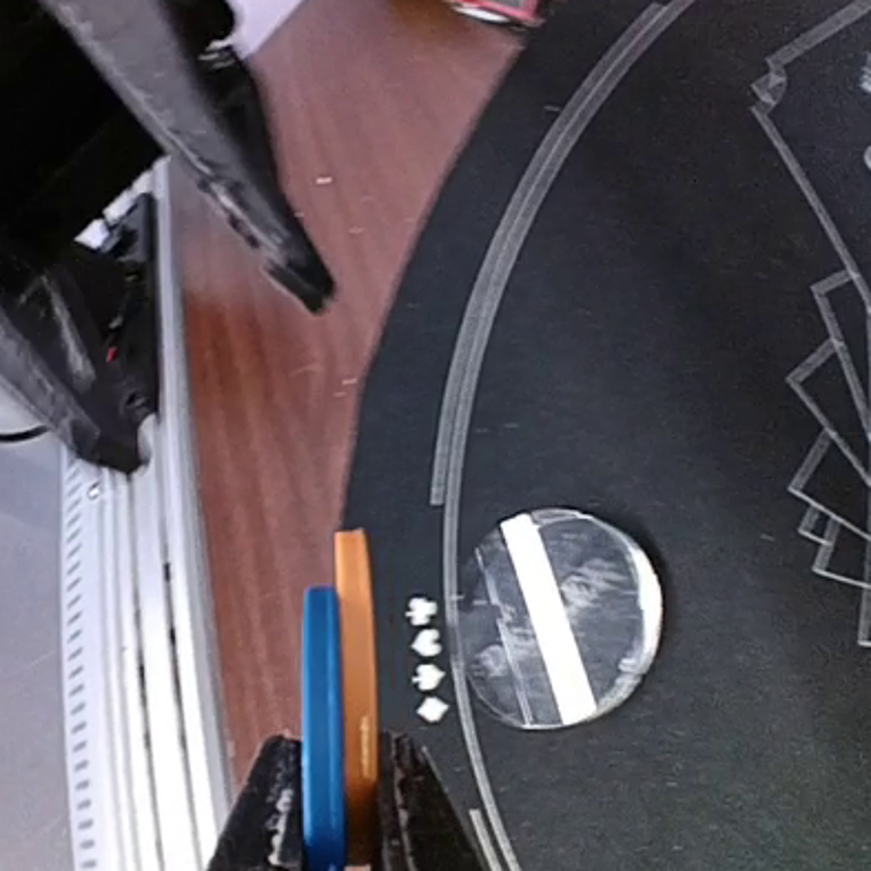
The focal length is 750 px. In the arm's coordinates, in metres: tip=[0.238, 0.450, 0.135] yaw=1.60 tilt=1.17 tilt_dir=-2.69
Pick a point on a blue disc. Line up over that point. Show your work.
Blue disc: pixel (324, 708)
Spot straight below the gripper: (659, 756)
Error right in the picture ≈ 0.016 m, after correcting for the viewing angle (in raw pixels, the point is left of the landing spot)
Error up in the picture ≈ 0.006 m
Picture right, in the arm's axes = (cos(yaw), sin(yaw)) = (cos(1.60), sin(1.60)) = (-0.029, 1.000)
Picture up, in the arm's axes = (-sin(yaw), cos(yaw)) = (-1.000, -0.029)
Move = error right · picture right + error up · picture up = 0.016 · (-0.029, 1.000) + 0.006 · (-1.000, -0.029) = (-0.006, 0.016) m
Goal = tip + move = (0.238, 0.450) + (-0.006, 0.016) = (0.232, 0.466) m
Length of the move = √((-0.006)² + 0.016²) = 0.017 m
Already lined up (within 0.02 m)? 0.017 < 0.02, so yes
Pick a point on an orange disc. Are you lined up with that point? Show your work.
Orange disc: pixel (353, 552)
Spot straight below the gripper: (659, 756)
Error right in the picture ≈ 0.011 m, after correcting for the viewing angle (in raw pixels, the point is left of the landing spot)
Error up in the picture ≈ 0.027 m
Picture right, in the arm's axes = (cos(yaw), sin(yaw)) = (cos(1.60), sin(1.60)) = (-0.029, 1.000)
Picture up, in the arm's axes = (-sin(yaw), cos(yaw)) = (-1.000, -0.029)
Move = error right · picture right + error up · picture up = 0.011 · (-0.029, 1.000) + 0.027 · (-1.000, -0.029) = (-0.027, 0.010) m
Goal = tip + move = (0.238, 0.450) + (-0.027, 0.010) = (0.211, 0.460) m
Length of the move = √((-0.027)² + 0.010²) = 0.029 m
Lined up (within 0.02 m)? 0.029 ≥ 0.02, so no
